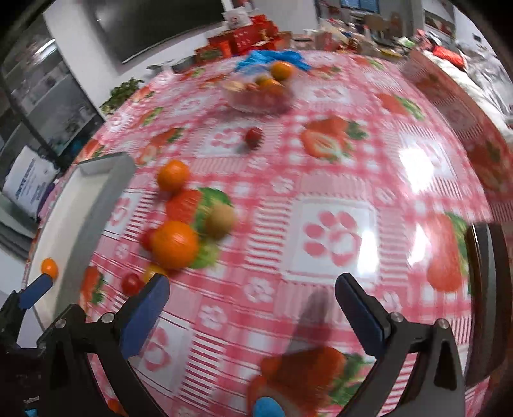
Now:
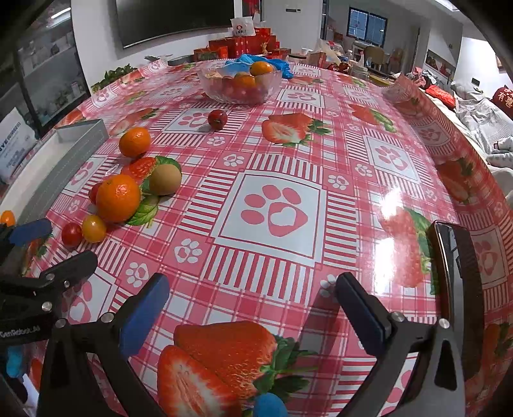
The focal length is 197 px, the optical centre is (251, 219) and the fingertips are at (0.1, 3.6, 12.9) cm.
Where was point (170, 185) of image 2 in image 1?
[227, 225]
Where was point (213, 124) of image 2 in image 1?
[252, 144]
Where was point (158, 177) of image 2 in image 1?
[214, 219]
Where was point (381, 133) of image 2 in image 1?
[413, 126]
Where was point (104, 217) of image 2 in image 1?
[163, 263]
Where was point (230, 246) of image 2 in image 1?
[298, 280]
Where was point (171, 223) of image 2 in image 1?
[235, 263]
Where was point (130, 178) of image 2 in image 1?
[181, 220]
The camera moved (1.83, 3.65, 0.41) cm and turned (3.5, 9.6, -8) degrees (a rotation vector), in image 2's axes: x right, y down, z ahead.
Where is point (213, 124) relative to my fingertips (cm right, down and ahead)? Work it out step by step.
Match in image 1: (252, 144)
Lens distortion: too large to triangulate
Depth: about 20.2 cm
Right of the camera: about -4.3 cm
Down from the camera: about -10.7 cm
Offset = (right, down, depth) - fingertips = (-4.3, -10.7, 20.2) - (0.1, 3.6, 12.9) = (-4.4, -14.3, 7.3) cm
Would the fingertips close on that exact spot? no
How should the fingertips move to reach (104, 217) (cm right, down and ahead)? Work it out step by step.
Match in image 1: (163, 263)
Lens distortion: too large to triangulate
Depth: about 12.5 cm
Right of the camera: about -11.7 cm
Down from the camera: about -0.2 cm
Offset = (right, down, depth) - fingertips = (-11.7, -0.2, 12.5) - (0.1, 3.6, 12.9) = (-11.8, -3.8, -0.4) cm
Would the fingertips close on that exact spot? no
